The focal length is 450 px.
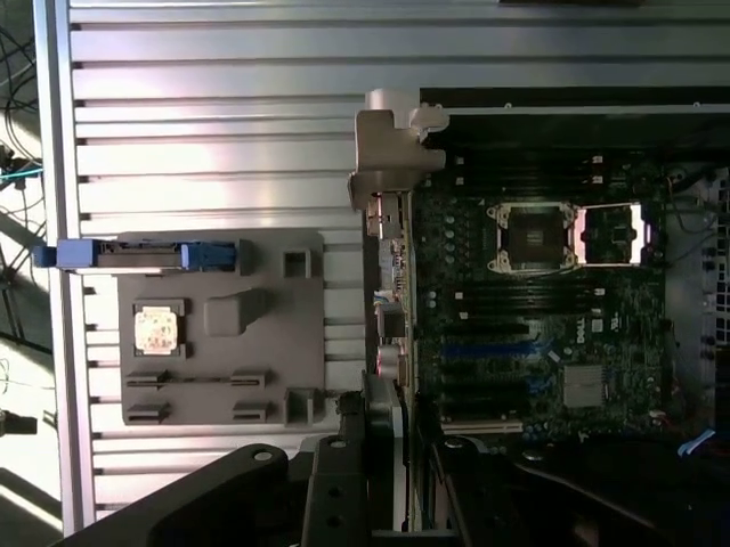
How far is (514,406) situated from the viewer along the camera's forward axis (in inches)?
18.74

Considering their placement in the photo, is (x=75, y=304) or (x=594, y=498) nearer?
(x=594, y=498)

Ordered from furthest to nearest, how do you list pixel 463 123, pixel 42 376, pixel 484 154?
pixel 42 376 > pixel 484 154 > pixel 463 123

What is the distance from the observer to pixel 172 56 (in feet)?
1.548

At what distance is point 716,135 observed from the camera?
39.9 centimetres

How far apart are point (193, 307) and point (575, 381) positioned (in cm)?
41.3

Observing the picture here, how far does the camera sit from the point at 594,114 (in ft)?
1.058

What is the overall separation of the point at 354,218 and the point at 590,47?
1.045 ft

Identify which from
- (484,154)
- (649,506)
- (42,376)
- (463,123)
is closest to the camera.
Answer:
(649,506)

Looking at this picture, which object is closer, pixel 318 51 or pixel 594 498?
pixel 594 498

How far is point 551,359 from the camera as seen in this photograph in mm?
476

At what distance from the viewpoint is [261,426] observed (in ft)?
1.610

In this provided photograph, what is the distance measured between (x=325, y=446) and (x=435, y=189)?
38.9 cm

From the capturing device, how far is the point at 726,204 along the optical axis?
47.1 centimetres

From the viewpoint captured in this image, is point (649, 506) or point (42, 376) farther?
point (42, 376)

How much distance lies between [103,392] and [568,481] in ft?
1.704

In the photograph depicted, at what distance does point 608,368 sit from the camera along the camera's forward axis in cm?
47.8

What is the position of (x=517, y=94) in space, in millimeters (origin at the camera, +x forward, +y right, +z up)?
(315, 108, 131)

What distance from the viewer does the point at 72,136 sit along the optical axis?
47.3 centimetres

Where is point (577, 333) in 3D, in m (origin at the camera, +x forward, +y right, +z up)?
(0.475, 0.228, -0.058)

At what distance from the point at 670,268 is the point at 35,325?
1512 millimetres

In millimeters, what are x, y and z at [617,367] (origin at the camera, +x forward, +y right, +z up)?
(479, 273, -95)

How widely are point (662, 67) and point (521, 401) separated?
397 mm
